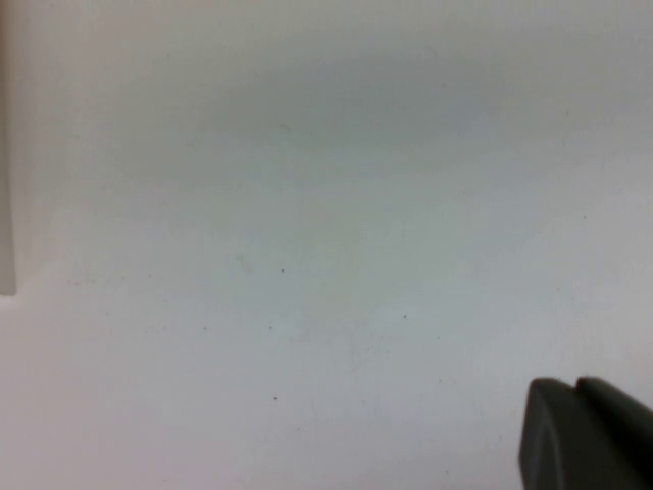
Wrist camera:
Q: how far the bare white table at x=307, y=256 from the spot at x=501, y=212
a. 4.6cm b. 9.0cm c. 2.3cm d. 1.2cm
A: b
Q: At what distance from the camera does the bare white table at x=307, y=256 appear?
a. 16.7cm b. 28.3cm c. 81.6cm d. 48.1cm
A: b
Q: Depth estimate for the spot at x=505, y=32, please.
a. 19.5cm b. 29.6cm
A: b
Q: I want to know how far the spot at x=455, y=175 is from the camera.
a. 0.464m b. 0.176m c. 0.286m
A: c
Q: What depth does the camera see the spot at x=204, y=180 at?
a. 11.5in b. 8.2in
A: a
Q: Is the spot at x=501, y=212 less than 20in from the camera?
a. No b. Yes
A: b
